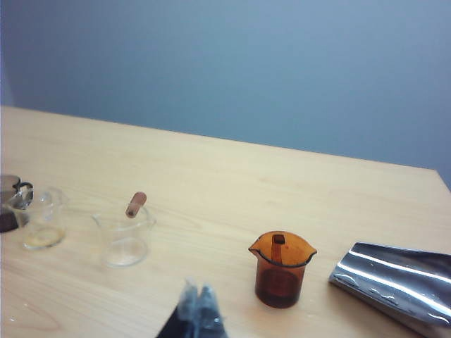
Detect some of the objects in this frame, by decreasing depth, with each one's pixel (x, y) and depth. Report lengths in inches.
clear glass mug: [37, 212]; 18.0 in
clear glass cup: [124, 239]; 17.0 in
shiny metal scoop: [412, 287]; 13.9 in

